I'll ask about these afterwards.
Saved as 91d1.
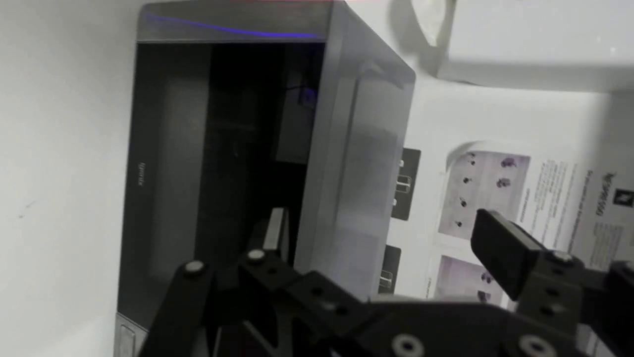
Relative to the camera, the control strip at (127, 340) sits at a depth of four hundred twenty-nine millimetres.
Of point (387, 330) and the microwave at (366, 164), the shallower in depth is point (387, 330).
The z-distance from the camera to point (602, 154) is five hundred ninety-five millimetres.
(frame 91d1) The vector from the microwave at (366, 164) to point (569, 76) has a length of three hundred seventy-one millimetres.
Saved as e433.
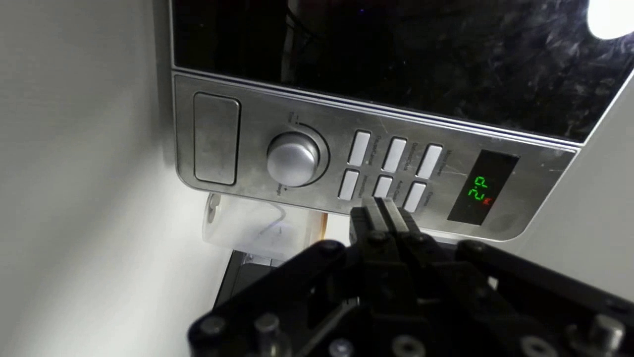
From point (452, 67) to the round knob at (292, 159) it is one hundred millimetres.
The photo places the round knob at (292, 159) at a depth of two hundred twelve millimetres.
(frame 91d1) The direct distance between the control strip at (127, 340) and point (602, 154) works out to seven hundred forty-seven millimetres.
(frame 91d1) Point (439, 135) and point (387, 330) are six hundred fifty-eight millimetres apart.
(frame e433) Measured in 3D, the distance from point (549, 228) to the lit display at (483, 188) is six hundred ninety-two millimetres.
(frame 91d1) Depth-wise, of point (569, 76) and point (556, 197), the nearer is point (569, 76).
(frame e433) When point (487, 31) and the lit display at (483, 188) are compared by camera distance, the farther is the lit display at (483, 188).
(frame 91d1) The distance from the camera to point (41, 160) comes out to three hundred sixty-three millimetres.
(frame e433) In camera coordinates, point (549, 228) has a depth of seven hundred eighty-nine millimetres.
